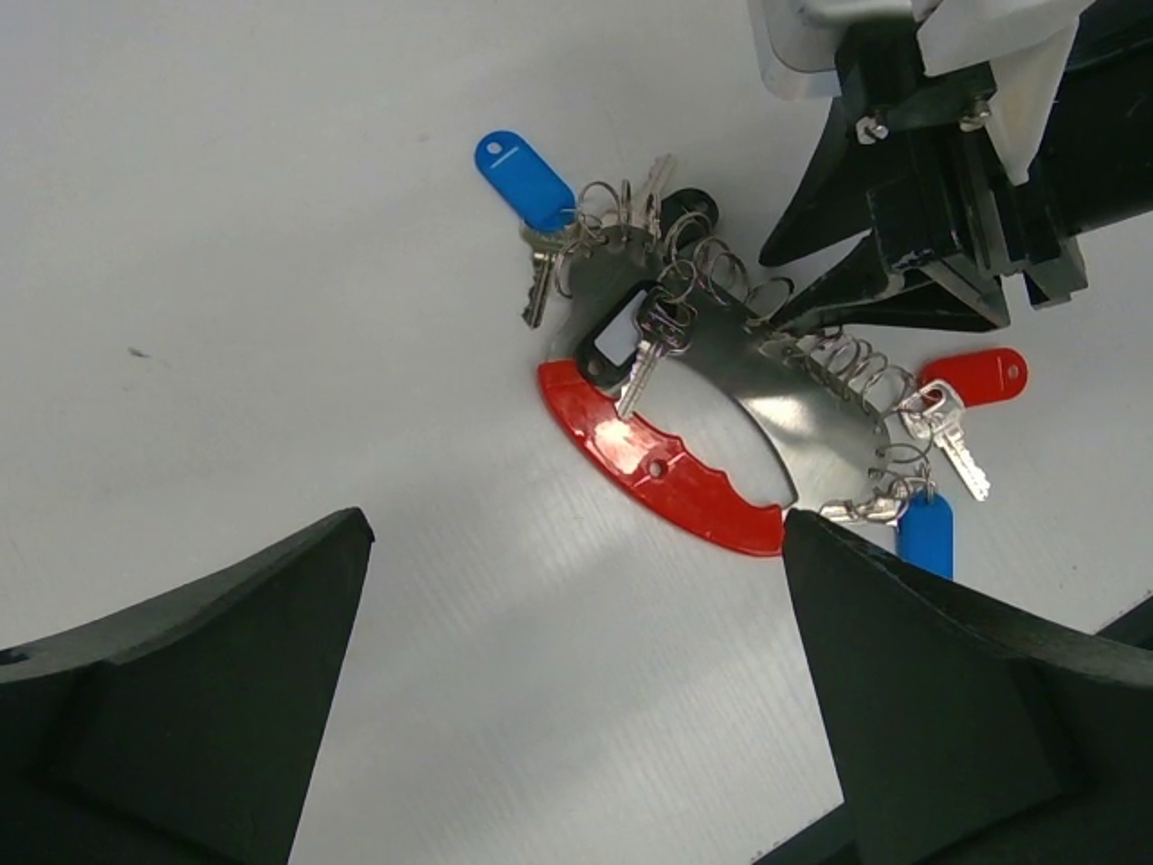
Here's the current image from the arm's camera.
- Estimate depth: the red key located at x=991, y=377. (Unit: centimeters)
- about 28.3 cm
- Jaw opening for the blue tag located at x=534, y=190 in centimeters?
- about 2.2 cm
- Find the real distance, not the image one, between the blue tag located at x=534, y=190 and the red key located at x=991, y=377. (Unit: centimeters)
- about 20.0 cm
